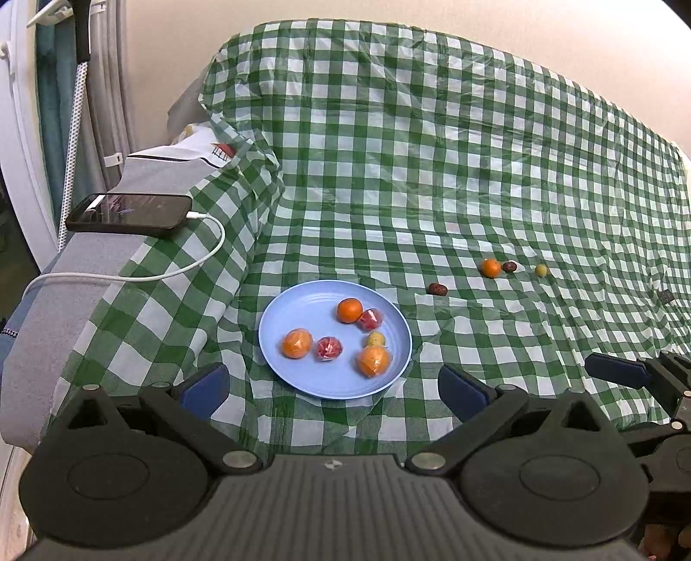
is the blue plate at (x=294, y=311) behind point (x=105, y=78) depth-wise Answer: No
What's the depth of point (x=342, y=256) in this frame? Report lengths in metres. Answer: 0.567 m
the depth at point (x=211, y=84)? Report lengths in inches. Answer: 22.5 in
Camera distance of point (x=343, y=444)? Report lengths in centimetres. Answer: 31.7 cm
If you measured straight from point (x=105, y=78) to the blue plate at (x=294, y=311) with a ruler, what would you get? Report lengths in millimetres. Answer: 835 mm
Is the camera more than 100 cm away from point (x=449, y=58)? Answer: No
